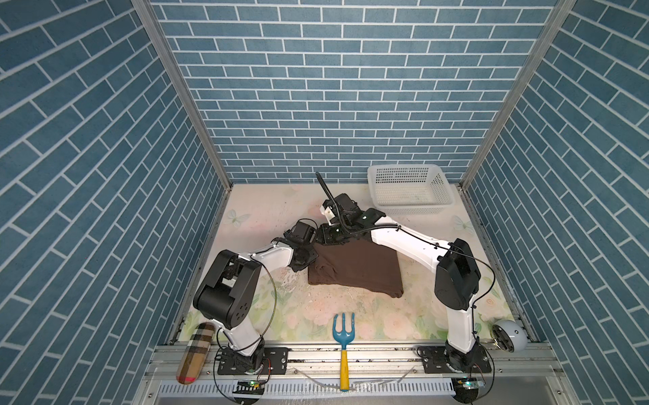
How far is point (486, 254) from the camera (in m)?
1.017
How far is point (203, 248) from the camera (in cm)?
105.9
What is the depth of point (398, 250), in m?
0.583
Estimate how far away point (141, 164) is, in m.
0.718
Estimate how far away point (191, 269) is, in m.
0.973
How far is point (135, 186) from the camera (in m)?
0.698
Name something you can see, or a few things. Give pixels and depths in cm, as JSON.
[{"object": "teal garden fork yellow handle", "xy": [344, 337], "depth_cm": 79.8}, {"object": "brown tinted plastic cup", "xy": [195, 355], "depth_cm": 73.4}]
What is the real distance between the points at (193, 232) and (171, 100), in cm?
48.6
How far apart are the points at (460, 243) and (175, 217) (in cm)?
89.3
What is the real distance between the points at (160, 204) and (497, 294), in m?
1.188
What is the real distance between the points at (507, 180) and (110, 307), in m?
1.322
